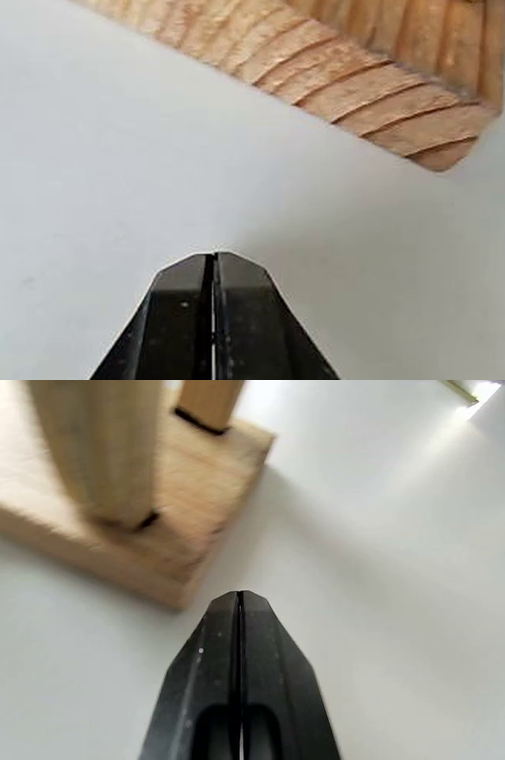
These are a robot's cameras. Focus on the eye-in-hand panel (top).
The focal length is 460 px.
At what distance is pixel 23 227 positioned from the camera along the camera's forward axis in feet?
0.33

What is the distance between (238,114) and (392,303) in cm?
6.4

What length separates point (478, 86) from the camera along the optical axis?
13.1 centimetres

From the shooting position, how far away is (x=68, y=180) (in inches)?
4.23

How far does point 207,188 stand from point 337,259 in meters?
0.04

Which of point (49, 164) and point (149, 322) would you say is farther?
point (49, 164)

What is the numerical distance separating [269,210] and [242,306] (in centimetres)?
5.1

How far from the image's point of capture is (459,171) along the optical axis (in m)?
0.15

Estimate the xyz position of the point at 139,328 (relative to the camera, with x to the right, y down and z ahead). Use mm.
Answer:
(-18, 22, 70)

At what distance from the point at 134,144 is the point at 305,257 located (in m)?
0.05

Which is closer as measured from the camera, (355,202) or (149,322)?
(149,322)

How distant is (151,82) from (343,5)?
54mm

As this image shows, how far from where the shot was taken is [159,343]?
66 mm

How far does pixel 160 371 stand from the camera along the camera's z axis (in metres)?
0.06

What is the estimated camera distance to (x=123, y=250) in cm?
10.3

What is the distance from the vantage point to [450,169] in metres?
0.14

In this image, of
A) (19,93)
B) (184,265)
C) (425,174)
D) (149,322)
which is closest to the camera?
(149,322)

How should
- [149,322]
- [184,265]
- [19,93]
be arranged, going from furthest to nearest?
[19,93] → [184,265] → [149,322]

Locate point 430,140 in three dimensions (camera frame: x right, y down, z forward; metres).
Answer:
(0.049, -0.013, 0.139)

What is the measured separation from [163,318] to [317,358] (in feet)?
0.08

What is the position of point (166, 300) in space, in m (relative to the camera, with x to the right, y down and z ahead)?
(-0.014, 0.018, 0.075)

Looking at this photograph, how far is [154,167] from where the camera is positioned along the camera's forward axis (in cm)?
11.6

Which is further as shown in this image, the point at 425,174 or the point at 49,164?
the point at 425,174
